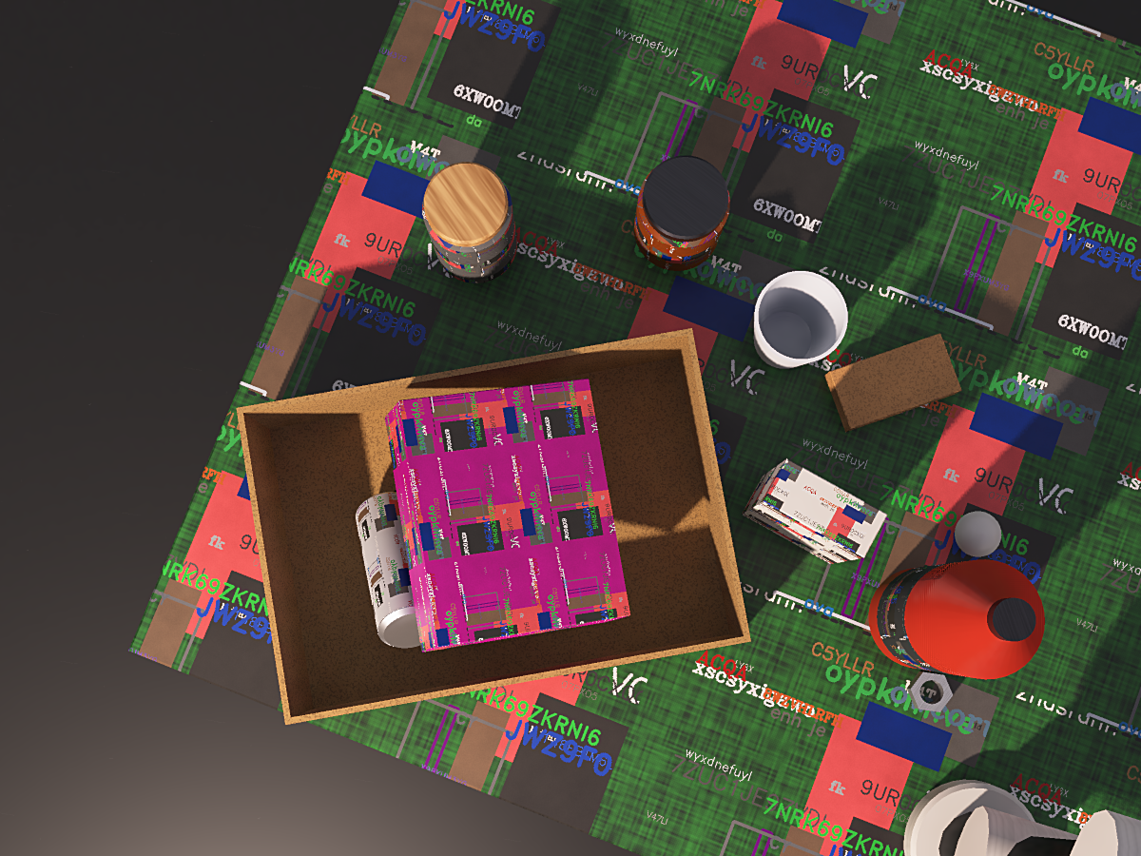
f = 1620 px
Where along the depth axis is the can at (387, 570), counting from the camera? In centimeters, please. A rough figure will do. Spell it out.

one hundred thirty-three centimetres

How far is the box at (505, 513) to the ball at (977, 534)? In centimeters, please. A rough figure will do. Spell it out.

forty-two centimetres

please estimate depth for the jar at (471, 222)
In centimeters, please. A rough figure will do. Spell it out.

one hundred thirty-one centimetres

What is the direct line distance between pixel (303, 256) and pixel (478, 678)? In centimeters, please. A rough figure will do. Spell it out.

forty-one centimetres

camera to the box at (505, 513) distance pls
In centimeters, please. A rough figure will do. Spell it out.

one hundred twenty-seven centimetres

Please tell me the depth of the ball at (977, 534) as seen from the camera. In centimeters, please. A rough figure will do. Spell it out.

one hundred forty centimetres

